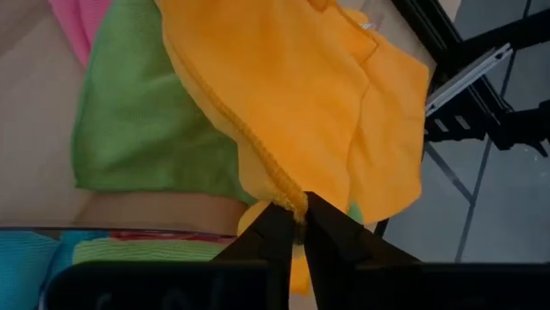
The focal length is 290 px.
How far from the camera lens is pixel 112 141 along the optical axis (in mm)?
239

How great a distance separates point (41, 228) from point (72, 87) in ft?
0.384

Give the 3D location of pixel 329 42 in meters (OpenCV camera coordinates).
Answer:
(0.067, -0.138, 0.353)

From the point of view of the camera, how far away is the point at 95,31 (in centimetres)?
22.4

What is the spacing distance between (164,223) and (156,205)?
1.9 cm

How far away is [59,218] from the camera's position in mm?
230

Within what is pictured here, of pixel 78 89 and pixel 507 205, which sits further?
pixel 507 205

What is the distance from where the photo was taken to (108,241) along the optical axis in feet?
0.571

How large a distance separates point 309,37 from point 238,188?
194 millimetres

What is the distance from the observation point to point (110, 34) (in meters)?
0.222

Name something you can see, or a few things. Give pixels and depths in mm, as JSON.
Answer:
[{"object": "hem", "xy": [286, 200], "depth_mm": 95}]

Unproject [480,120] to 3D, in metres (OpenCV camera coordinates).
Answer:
(0.428, -0.073, 0.592)

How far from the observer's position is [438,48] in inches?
20.14

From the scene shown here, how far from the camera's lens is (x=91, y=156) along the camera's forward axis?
0.235 meters

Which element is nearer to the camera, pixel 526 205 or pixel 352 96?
pixel 352 96

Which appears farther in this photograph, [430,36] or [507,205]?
[507,205]

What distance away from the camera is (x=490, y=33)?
458 millimetres

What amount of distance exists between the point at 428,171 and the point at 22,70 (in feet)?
7.187
